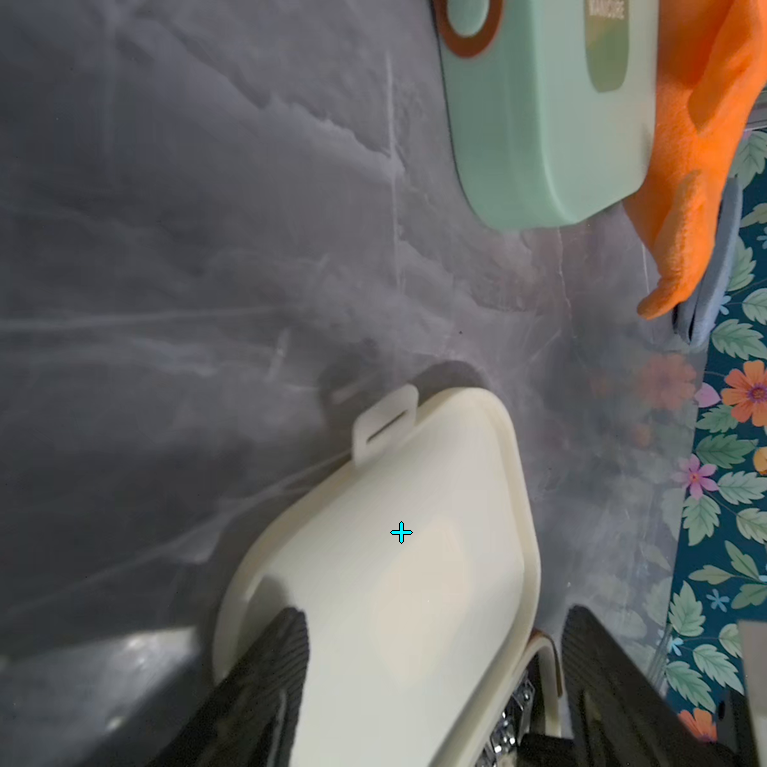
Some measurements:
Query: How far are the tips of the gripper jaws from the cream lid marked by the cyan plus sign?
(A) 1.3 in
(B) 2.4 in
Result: A
